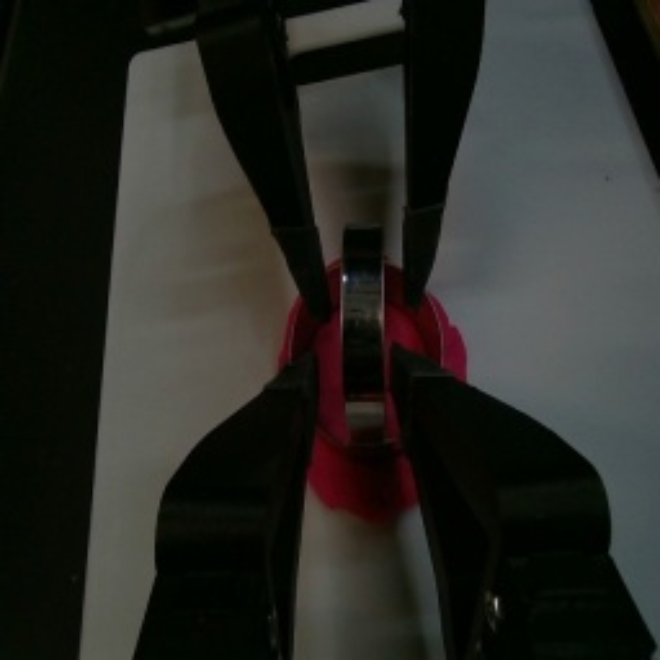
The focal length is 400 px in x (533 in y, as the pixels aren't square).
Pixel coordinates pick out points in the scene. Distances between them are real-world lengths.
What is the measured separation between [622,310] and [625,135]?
6.9 cm

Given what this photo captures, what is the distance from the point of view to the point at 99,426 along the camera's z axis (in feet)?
0.585

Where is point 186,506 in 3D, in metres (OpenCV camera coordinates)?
(-0.025, 0.024, 0.072)

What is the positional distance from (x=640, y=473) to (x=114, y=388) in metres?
0.219

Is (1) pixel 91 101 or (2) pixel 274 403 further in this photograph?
(1) pixel 91 101

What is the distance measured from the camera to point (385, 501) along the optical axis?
5.87 inches

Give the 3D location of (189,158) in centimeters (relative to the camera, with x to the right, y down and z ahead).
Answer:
(-7.3, -6.7, 21.0)

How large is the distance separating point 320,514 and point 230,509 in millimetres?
96

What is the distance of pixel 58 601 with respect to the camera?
162 mm

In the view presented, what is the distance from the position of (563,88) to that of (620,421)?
125 mm

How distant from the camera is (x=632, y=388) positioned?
16.1 cm

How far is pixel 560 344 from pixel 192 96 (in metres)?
0.207

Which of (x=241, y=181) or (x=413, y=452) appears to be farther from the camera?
(x=241, y=181)

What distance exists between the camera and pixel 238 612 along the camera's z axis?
67mm

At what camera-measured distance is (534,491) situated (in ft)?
0.234

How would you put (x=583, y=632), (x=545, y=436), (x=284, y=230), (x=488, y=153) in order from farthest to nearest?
(x=488, y=153) → (x=284, y=230) → (x=545, y=436) → (x=583, y=632)

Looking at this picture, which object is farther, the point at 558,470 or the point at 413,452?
the point at 413,452

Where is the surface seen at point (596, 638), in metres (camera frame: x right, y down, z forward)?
(0.041, 0.036, 0.062)

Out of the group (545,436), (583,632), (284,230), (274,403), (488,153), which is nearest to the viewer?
(583,632)

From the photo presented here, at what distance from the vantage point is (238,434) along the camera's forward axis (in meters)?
0.092

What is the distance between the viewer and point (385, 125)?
208mm

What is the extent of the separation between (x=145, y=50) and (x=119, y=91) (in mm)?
25

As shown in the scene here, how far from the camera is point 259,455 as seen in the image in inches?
3.33
